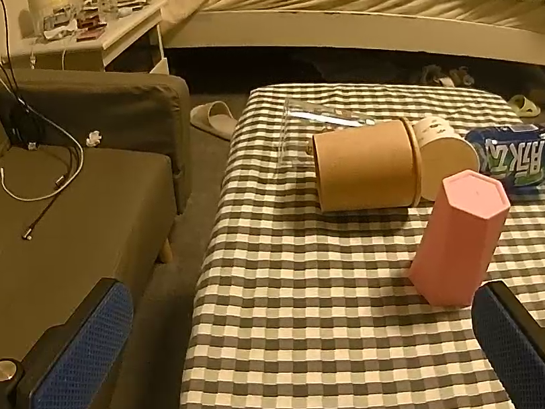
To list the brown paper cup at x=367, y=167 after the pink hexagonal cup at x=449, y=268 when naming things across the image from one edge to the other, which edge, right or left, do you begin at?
right
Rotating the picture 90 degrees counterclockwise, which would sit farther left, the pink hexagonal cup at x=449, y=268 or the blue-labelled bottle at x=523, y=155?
the blue-labelled bottle
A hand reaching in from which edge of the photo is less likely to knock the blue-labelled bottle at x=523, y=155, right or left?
left
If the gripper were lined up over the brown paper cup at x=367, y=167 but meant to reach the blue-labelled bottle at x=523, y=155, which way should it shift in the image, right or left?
right
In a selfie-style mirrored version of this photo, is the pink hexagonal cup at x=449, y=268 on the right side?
no
